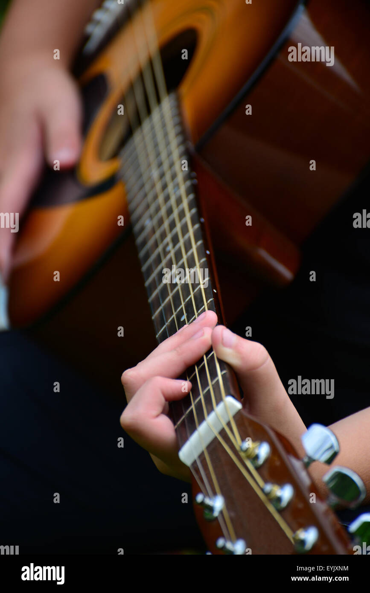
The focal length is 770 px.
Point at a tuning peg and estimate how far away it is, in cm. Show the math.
Pixel: (344, 486)
Opposite edges: (329, 470), (359, 503)
Span in pixels = √((359 − 329)² + (503 − 470)²) = 45 px
True span ≈ 1.8 cm
Depth = focal length × true span ÷ span in pixels = 770 × 1.8 ÷ 45 = 30.8 cm
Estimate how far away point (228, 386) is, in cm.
34.7
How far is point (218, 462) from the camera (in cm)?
34.0
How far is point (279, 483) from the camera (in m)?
0.32
